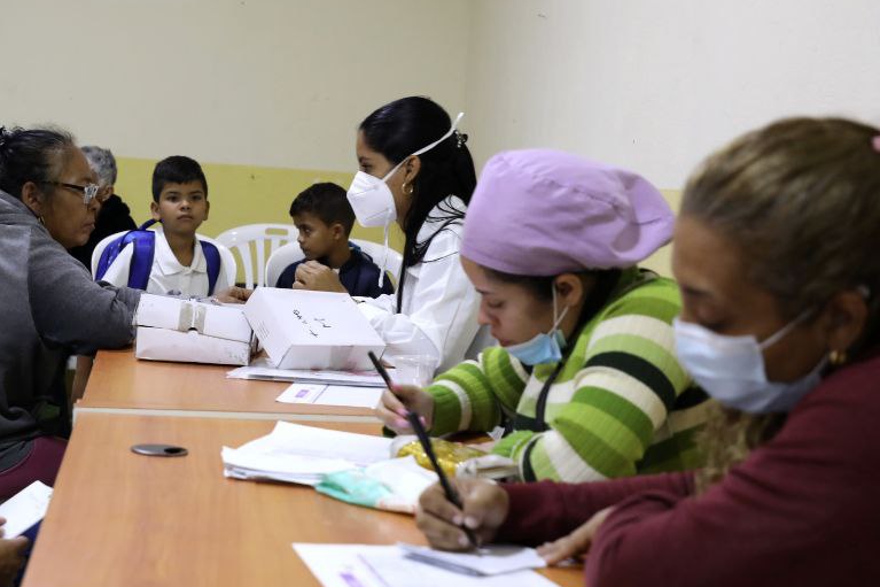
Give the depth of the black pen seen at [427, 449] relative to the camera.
2.01 m
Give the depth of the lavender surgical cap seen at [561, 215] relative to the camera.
2.24 m
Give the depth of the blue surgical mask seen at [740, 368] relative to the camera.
1.74 m
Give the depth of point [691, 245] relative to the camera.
1.75 m
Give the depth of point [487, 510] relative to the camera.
1.99 m
